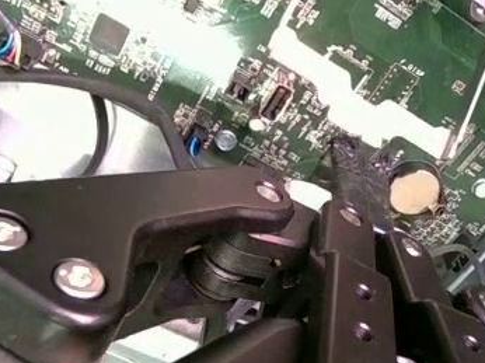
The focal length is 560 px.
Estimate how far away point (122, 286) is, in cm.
7.4
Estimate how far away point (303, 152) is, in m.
0.210
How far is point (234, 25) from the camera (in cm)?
18.4
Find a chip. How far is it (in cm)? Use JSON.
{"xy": [110, 34], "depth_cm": 18.5}
